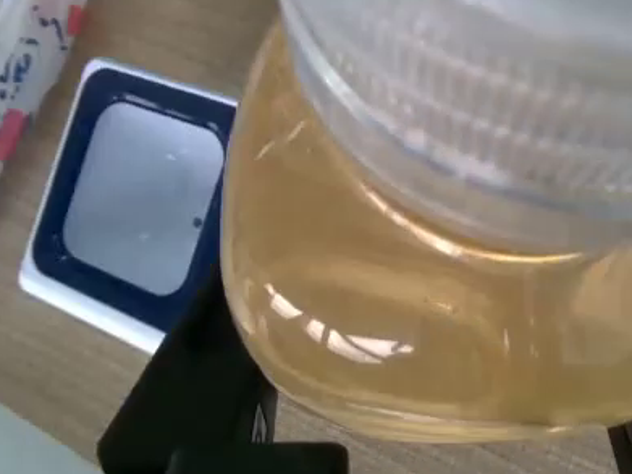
Of point 18,237 and point 130,144, the one farther from the camera is point 18,237.
The estimated distance from point 130,144 to point 46,28 is 4 inches.
Point 102,418 and point 18,237 sit about 4 inches from each other.
The camera is separated from point 102,418 by 10 inches.
From where the picture was taken, point 186,29 is about 12 inches away.
From the look of it, point 41,170 is 12 inches from the camera.
The depth of point 46,28 is 11 inches.
Taking depth into account, point 223,12 and point 186,29 are 1 inch apart.
